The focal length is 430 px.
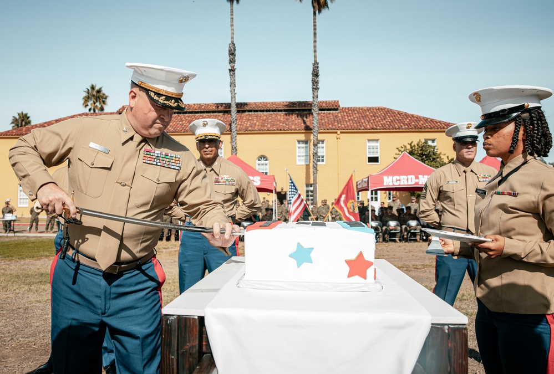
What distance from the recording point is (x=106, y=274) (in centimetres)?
257

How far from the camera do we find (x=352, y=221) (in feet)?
9.71

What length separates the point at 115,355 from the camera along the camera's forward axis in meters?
2.65

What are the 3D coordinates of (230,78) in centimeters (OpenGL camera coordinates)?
(-356, 836, -3362)

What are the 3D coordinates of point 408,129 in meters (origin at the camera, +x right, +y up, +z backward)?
(10.73, 4.71, -35.50)

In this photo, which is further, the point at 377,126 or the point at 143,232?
the point at 377,126

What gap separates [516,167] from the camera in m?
2.55

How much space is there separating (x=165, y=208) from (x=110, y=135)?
620mm

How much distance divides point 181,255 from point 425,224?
14.2 meters

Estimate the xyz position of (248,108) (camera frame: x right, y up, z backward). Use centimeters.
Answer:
(-258, 719, -3969)

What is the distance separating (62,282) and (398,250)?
13.1m

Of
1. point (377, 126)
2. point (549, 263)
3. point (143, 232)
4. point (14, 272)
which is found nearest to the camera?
point (549, 263)

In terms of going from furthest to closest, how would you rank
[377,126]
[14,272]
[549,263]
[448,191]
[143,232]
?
[377,126] > [14,272] > [448,191] > [143,232] > [549,263]

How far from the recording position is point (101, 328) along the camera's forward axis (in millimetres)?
2619

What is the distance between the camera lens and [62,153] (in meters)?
2.65

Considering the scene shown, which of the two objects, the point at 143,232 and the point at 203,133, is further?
the point at 203,133

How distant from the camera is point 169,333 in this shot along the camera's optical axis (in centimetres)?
217

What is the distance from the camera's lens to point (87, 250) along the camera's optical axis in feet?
8.36

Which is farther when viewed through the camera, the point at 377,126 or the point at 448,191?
the point at 377,126

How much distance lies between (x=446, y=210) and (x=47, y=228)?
959 inches

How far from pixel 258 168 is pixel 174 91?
109ft

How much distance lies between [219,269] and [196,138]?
113 inches

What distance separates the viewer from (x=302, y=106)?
3912cm
